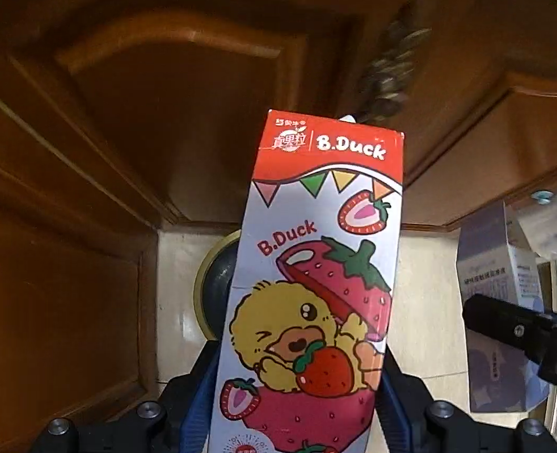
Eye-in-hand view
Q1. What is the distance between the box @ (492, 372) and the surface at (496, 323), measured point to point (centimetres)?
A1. 4.0 cm

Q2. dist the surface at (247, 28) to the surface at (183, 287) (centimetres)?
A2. 66.4 cm

